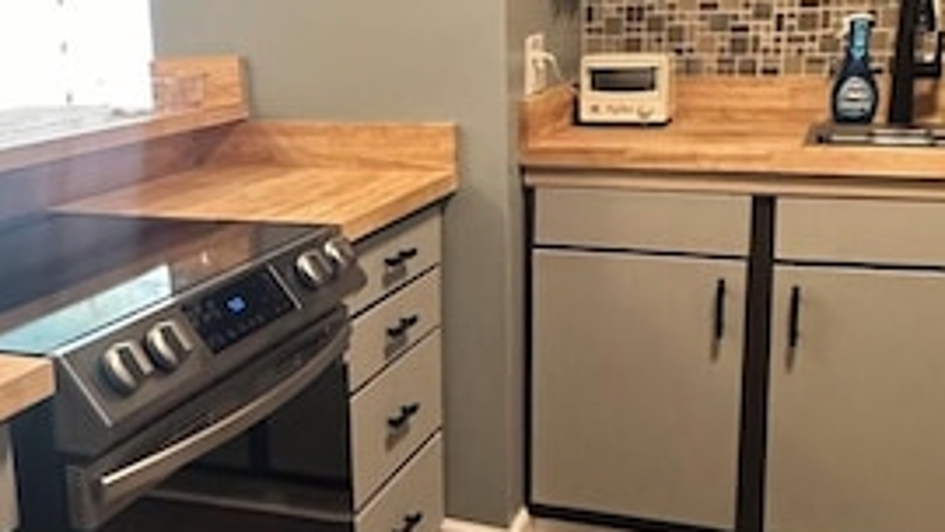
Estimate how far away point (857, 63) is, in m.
2.613
